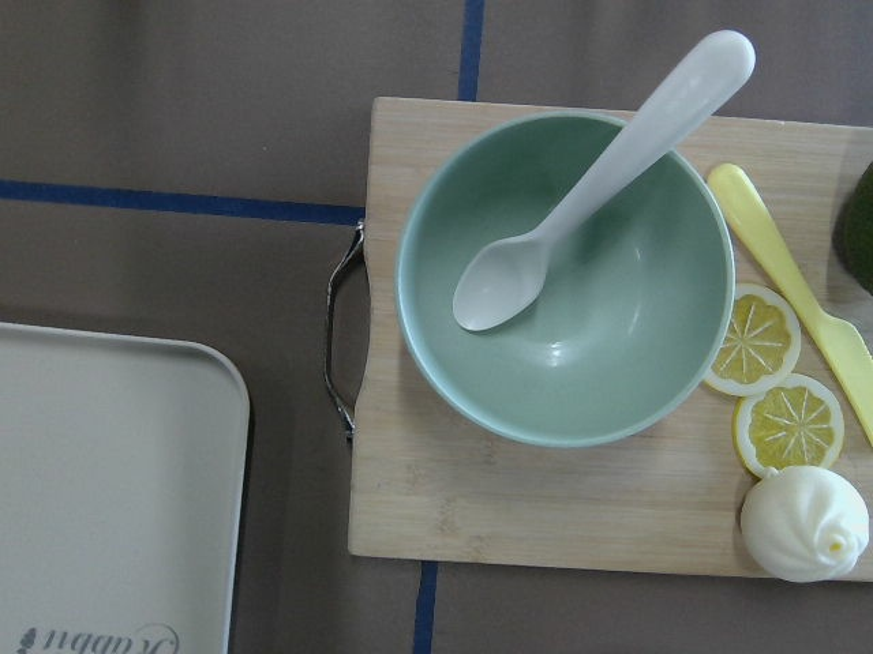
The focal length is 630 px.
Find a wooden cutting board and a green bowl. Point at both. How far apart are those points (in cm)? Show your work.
Wooden cutting board: at (444, 491), depth ≈ 33.0 cm
Green bowl: at (619, 337), depth ≈ 29.3 cm
Gap in the image plane ≈ 11.5 cm
Depth gap = 33.0 - 29.3 = 3.7 cm
Straight-line distance = sqrt(gap in the image plane^2 + depth gap^2) = sqrt(11.5^2 + 3.7^2) = 12.1 cm
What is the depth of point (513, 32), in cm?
33.4
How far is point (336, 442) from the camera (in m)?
0.343
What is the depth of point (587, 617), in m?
0.346
